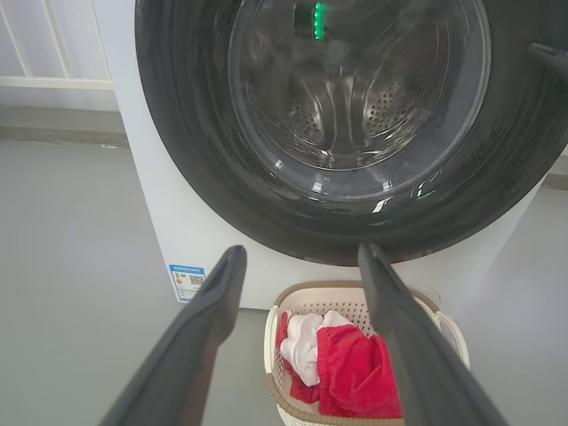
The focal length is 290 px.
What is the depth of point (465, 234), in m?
0.408
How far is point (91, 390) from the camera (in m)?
0.485
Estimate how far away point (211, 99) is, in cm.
35.3
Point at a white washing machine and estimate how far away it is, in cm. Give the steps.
Location: (342, 122)
Edge pixels: (133, 157), (557, 157)
Span in pixels = 557 − 133 = 424 px
Physical span ≈ 55.1 cm
Depth = focal length × physical span / span in pixels = 290 × 55.1 / 424 = 37.7 cm
